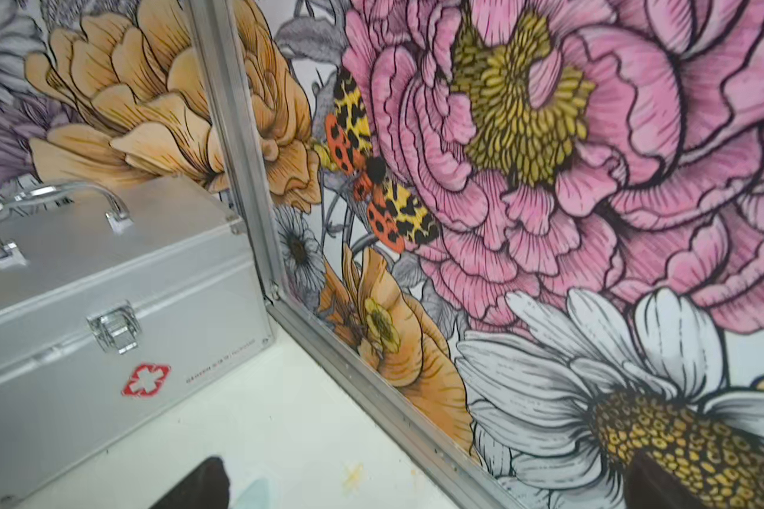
Weighing the silver first-aid case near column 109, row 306 against the pink bloom near column 676, row 75, the one closer to the hand is the pink bloom.
